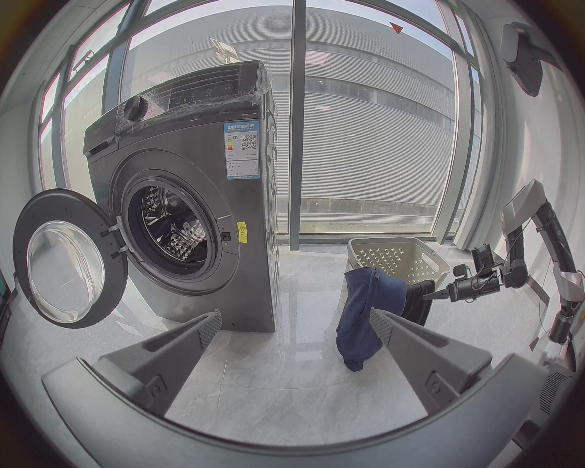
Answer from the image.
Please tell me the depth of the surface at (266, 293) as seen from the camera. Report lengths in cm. Around 45.9 cm.
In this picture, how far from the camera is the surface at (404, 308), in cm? Somewhere near 39.4 cm.
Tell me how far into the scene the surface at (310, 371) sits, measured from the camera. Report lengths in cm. Somewhere near 45.5 cm.
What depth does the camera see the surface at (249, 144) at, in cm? I'd estimate 27.0 cm.
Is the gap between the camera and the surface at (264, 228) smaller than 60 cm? Yes.
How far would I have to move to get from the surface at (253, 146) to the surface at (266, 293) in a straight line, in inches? roughly 15.6 in
